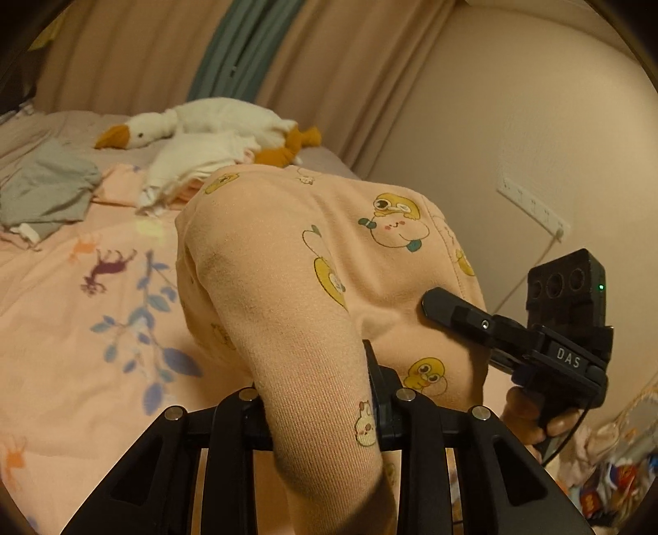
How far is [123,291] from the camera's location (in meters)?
0.285

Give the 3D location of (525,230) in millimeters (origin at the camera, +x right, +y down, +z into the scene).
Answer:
(914, -245, 899)

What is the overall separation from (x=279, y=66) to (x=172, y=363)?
1373 mm

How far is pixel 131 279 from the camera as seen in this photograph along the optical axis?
30.8 centimetres

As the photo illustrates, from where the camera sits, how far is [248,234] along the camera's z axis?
0.306 feet

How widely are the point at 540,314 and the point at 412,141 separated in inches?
62.40

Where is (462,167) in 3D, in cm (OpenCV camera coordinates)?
(73.0, -62.8, 114.5)

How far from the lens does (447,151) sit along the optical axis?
1.202m

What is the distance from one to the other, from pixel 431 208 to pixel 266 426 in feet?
0.520

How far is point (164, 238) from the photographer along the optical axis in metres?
0.404

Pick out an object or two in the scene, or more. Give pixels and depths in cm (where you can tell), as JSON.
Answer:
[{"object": "peach garment", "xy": [288, 264], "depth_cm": 8.7}, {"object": "bedspread", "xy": [74, 329]}]

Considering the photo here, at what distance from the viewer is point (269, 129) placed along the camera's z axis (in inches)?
30.42

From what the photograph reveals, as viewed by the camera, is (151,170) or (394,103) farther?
(394,103)

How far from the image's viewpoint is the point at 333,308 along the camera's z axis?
8.5 centimetres

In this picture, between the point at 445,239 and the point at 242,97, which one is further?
the point at 242,97

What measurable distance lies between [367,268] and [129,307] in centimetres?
33.0

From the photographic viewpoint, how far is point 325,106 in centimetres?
121.2

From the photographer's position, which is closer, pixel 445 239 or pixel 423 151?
pixel 445 239
